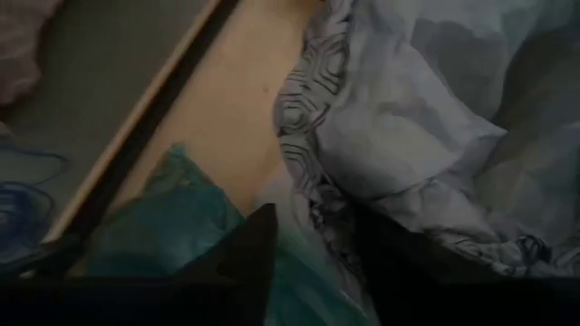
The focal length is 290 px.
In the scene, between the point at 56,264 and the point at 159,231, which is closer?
the point at 159,231

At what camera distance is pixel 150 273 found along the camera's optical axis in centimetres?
21.6

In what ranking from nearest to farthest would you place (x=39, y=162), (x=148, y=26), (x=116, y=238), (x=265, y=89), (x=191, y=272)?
(x=191, y=272) → (x=116, y=238) → (x=265, y=89) → (x=39, y=162) → (x=148, y=26)

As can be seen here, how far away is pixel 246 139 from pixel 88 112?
0.85 meters

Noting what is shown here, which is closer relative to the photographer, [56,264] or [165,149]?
[56,264]

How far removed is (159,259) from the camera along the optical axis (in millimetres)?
218

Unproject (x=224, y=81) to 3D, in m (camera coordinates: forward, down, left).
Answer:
(0.382, -0.109, 0.088)

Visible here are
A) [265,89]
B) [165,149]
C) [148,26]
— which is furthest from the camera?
[148,26]

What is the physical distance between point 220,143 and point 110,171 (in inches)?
4.83

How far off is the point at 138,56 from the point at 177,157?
2.978ft

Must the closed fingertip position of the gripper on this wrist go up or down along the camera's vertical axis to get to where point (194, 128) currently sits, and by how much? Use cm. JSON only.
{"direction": "up", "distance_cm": 6.5}

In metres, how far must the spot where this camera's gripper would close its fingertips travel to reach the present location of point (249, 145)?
0.27

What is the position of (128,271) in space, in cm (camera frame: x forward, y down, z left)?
(21.9, 7.9, 12.3)

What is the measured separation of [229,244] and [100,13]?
1.30 m

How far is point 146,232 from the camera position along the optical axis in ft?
0.75

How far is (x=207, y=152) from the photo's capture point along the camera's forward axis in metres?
0.35

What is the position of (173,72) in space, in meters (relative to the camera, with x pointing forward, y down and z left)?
(0.358, -0.114, 0.145)

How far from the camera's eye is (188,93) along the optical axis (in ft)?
1.20

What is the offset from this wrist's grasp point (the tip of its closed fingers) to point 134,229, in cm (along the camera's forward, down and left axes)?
(12.0, 3.1, 13.4)

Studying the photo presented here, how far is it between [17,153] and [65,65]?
316mm

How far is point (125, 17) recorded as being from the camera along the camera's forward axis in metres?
1.06

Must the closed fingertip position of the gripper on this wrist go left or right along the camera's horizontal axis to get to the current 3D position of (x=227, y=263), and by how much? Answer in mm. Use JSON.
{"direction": "left", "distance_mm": 24}

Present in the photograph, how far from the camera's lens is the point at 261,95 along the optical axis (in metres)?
0.39

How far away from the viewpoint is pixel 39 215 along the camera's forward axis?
860 mm

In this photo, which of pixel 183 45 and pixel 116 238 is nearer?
pixel 116 238

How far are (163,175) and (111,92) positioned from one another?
0.87 metres

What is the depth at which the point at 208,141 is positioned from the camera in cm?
35.7
